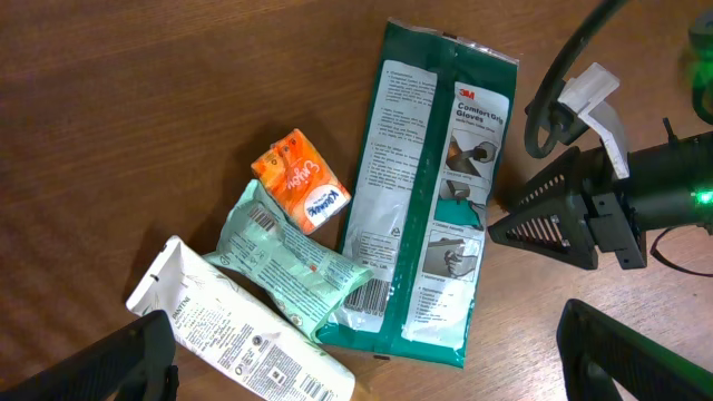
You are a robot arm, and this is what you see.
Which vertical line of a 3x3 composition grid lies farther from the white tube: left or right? Right.
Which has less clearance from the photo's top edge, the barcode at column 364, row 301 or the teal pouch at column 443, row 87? The teal pouch.
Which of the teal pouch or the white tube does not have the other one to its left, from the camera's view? The white tube.
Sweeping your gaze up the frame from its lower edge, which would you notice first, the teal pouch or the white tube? The white tube.
